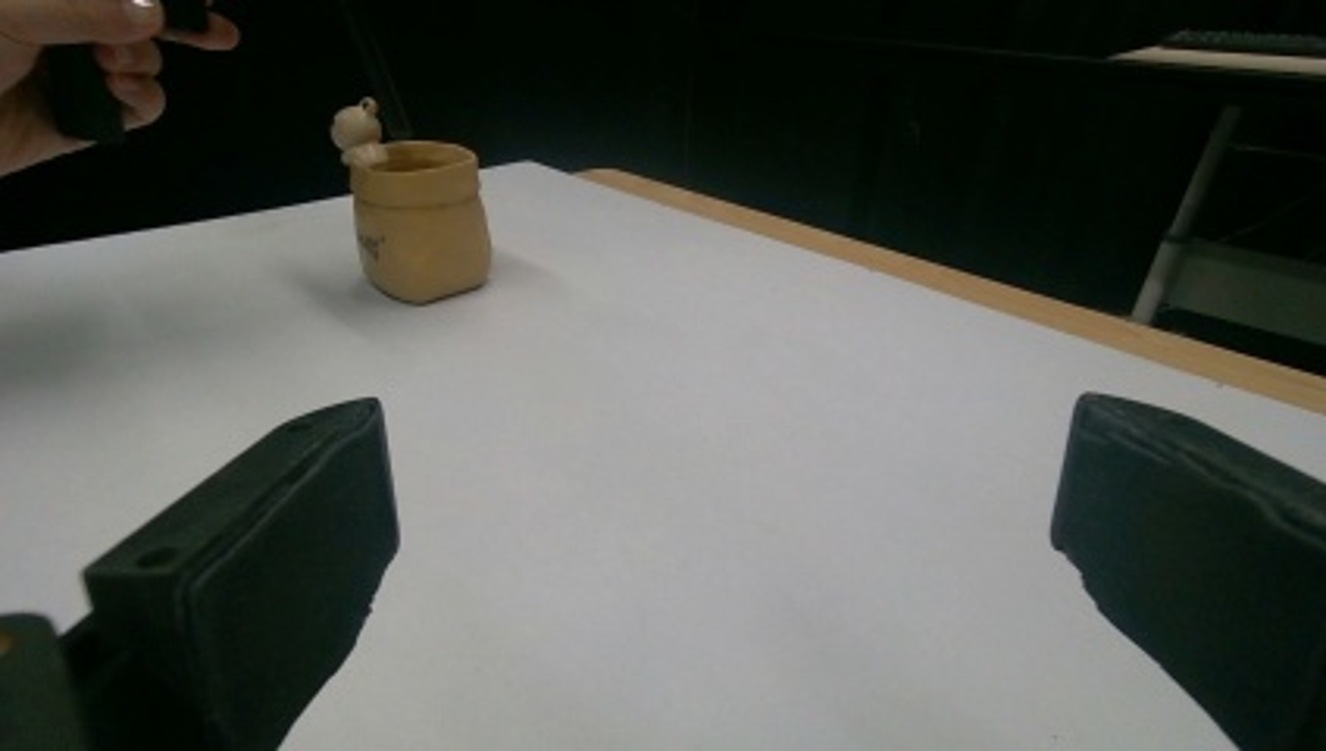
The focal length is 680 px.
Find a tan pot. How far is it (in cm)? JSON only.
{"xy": [420, 223], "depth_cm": 37.7}
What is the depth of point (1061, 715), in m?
0.184
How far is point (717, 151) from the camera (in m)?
1.640
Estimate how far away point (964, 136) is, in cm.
174.0
